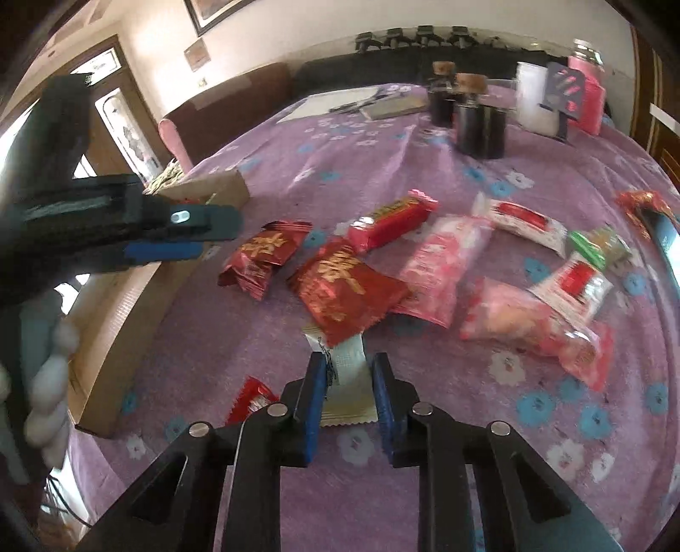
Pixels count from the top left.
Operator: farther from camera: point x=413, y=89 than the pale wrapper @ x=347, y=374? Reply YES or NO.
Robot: YES
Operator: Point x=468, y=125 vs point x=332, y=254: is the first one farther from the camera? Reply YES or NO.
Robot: YES
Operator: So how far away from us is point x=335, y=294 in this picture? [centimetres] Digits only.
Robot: 14.2
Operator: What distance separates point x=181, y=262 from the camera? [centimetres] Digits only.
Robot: 20.1
